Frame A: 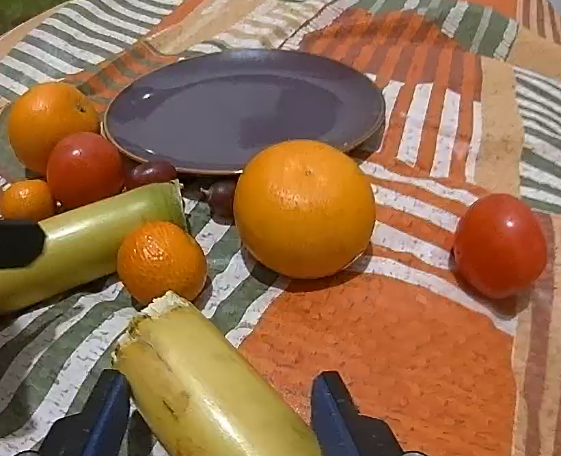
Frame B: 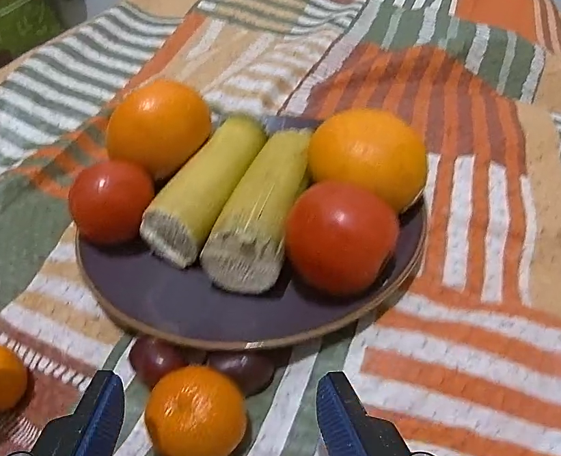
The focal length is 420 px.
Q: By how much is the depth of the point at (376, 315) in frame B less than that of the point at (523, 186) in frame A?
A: 0.068 m.
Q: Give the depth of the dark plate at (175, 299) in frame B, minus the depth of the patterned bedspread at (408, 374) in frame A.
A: 0.043 m.
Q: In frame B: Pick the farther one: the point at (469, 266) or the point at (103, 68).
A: The point at (103, 68).
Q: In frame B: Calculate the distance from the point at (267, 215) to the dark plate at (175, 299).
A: About 0.058 m.
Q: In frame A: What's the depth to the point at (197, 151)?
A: About 0.253 m.
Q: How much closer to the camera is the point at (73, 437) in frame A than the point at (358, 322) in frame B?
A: 0.107 m.
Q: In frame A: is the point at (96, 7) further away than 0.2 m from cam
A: Yes.
